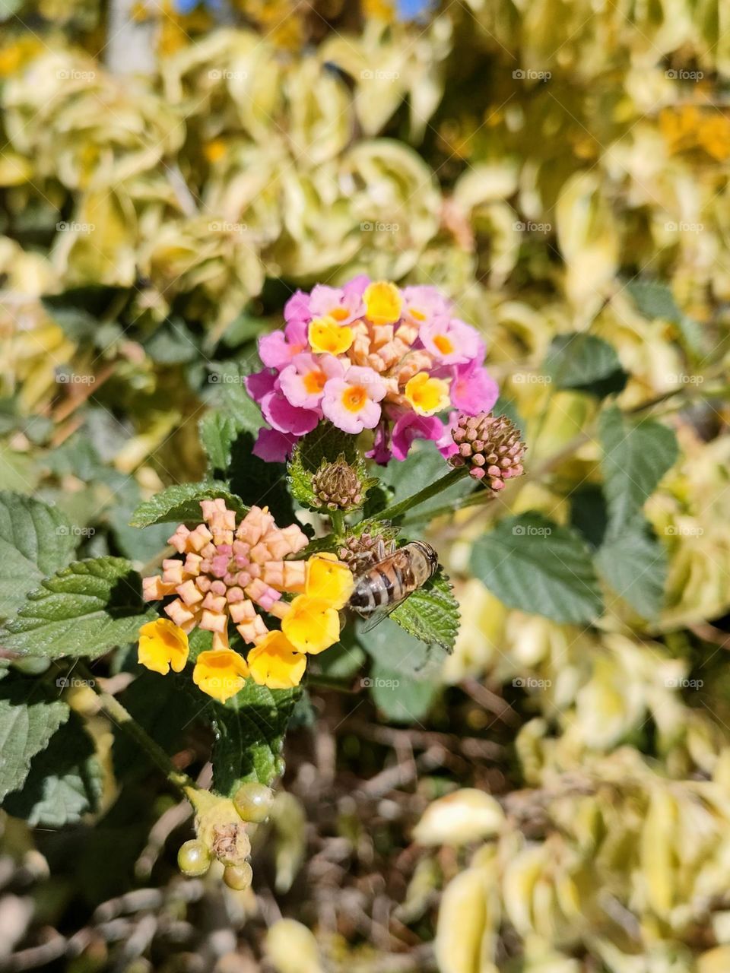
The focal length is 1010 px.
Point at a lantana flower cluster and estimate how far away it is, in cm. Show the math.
Position in the image: (369, 368)
Edges: (246, 379), (484, 356)
Size in the image = √((484 − 246)² + (379 − 356)²) = 239 px
True size ≈ 3.7 cm
Depth = focal length × true size / size in the image = 1010 × 3.7 / 239 = 15.6 cm
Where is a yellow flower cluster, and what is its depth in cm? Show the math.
Position in the image: (268, 649)
Edges: (153, 670), (351, 591)
Size in the image = √((351 − 153)² + (670 − 591)²) = 213 px
True size ≈ 2.8 cm
Depth = focal length × true size / size in the image = 1010 × 2.8 / 213 = 13.3 cm
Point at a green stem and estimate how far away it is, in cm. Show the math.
Position in the image: (142, 739)
Edges: (77, 667), (194, 805)
Size in the image = √((194 − 77)² + (805 − 667)²) = 181 px
True size ≈ 2.7 cm
Depth = focal length × true size / size in the image = 1010 × 2.7 / 181 = 15.1 cm
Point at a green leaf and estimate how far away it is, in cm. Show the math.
Position in the image: (539, 568)
Edges: (480, 537), (601, 604)
Size in the image = √((601 − 480)² + (604 − 537)²) = 138 px
True size ≈ 2.7 cm
Depth = focal length × true size / size in the image = 1010 × 2.7 / 138 = 19.8 cm
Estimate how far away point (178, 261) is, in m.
0.256
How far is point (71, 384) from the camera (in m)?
0.269
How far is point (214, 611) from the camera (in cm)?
13.6
